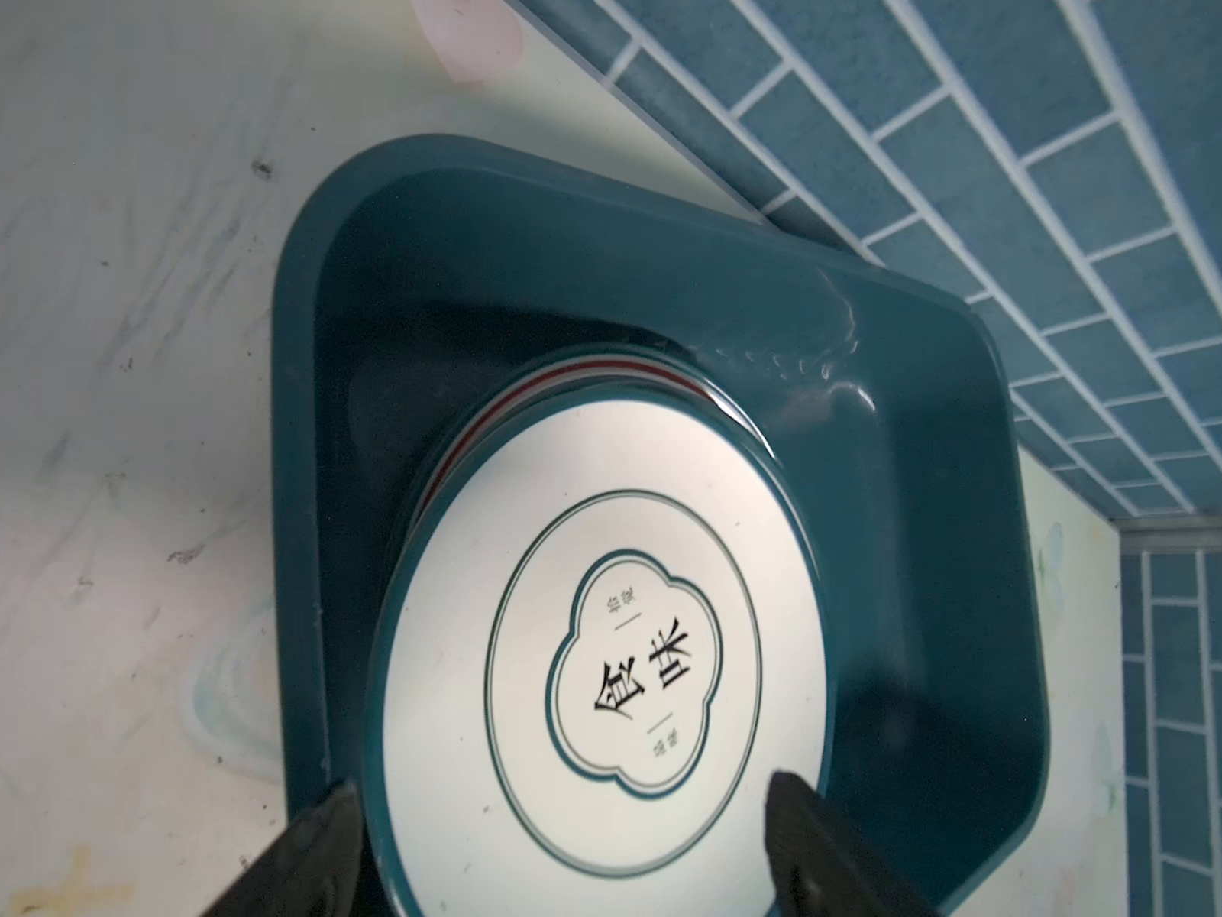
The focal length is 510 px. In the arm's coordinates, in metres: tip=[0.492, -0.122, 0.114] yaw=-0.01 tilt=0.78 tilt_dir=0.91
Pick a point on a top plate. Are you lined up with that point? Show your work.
Top plate: at (607, 673)
Spot straight below the gripper: (452, 726)
Gap right in the image: about 0.055 m
Gap up in the image: about 0.007 m
Image right, in the arm's axes = (cos(yaw), sin(yaw)) = (cos(-0.01), sin(-0.01)) = (1.000, -0.010)
Image up, in the arm's axes = (-sin(yaw), cos(yaw)) = (0.010, 1.000)
Move = gap right * image right + gap up * image up = 0.055 * (1.000, -0.010) + 0.007 * (0.010, 1.000) = (0.055, 0.006) m
Target = tip + move = (0.492, -0.122) + (0.055, 0.006) = (0.547, -0.116) m
Length of the move = sqrt(0.055^2 + 0.006^2) = 0.055 m
Lined up (within 0.02 m)? 0.055 >= 0.02, so no
